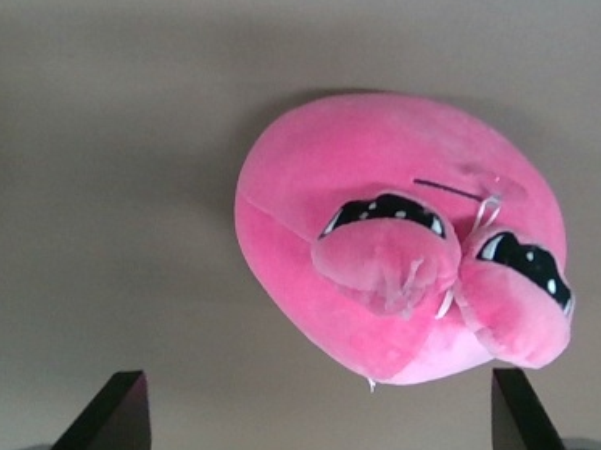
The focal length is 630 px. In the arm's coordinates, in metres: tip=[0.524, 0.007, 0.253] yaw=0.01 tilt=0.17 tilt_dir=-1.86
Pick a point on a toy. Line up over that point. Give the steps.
Toy: at (390, 236)
Where the gripper would land: (341, 258)
Error right in the image ≈ 0.019 m
Error up in the image ≈ 0.010 m
Image right, in the arm's axes = (cos(yaw), sin(yaw)) = (cos(0.01), sin(0.01)) = (1.000, 0.010)
Image up, in the arm's axes = (-sin(yaw), cos(yaw)) = (-0.010, 1.000)
Move = error right × image right + error up × image up = 0.019 × (1.000, 0.010) + 0.010 × (-0.010, 1.000) = (0.019, 0.010) m
Goal = tip + move = (0.524, 0.007) + (0.019, 0.010) = (0.543, 0.017) m
Length of the move = √(0.019² + 0.010²) = 0.021 m
Lined up before moving (within 0.02 m)? 0.021 ≥ 0.02, so no
